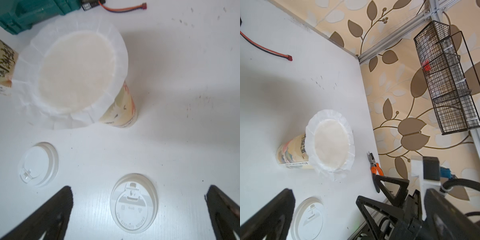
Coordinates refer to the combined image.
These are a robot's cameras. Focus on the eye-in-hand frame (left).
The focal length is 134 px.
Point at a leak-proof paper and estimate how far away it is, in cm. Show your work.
Position in the image: (76, 71)
Edges: (28, 122), (112, 25)
Apparent size = √((112 - 28)² + (122 - 25)²) = 128 px
Real size ≈ 12.3 cm
Distance = focal length · real size / apparent size = 134 · 12.3 / 128 = 12.9 cm
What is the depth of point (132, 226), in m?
0.246
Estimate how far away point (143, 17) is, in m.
0.365
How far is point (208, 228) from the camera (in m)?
0.228
